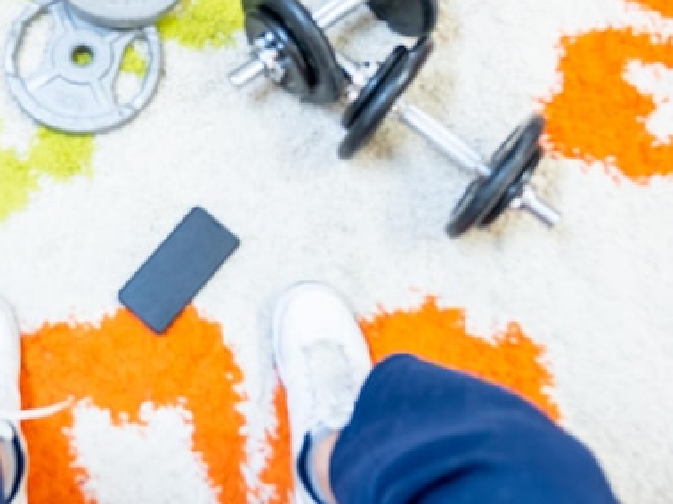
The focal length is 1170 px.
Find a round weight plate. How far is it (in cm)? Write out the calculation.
Pixel: (79, 70)
Endpoints: (6, 50), (154, 91)
Apparent size = √((154 - 6)² + (91 - 50)²) = 154 px
Actual size ≈ 19.9 cm
Depth = focal length · actual size / apparent size = 1170 · 19.9 / 154 = 151.2 cm
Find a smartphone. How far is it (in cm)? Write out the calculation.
Pixel: (178, 269)
Endpoints: (137, 316), (219, 223)
Apparent size = √((219 - 137)² + (316 - 223)²) = 124 px
Actual size ≈ 15.3 cm
Depth = focal length · actual size / apparent size = 1170 · 15.3 / 124 = 144.4 cm
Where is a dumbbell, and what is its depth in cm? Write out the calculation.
Pixel: (486, 173)
Endpoints: (339, 63), (558, 221)
Apparent size = √((558 - 339)² + (221 - 63)²) = 270 px
Actual size ≈ 30.9 cm
Depth = focal length · actual size / apparent size = 1170 · 30.9 / 270 = 133.9 cm
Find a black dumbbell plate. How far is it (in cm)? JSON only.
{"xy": [294, 41], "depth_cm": 137.3}
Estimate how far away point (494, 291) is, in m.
1.47
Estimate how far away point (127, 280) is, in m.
1.45
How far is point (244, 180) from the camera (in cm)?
150.6
